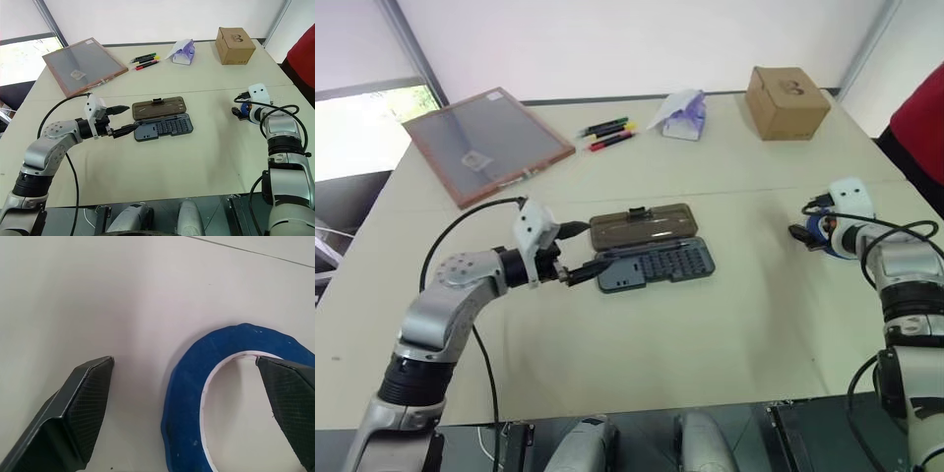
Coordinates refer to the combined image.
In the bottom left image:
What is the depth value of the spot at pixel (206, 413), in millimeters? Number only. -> 101
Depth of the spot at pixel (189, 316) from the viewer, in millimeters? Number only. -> 121
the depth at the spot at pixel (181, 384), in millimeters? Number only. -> 93
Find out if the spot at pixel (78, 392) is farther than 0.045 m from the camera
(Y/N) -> Y
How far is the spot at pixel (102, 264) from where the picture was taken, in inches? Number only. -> 4.7
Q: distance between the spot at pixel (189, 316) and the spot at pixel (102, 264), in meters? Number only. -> 0.063
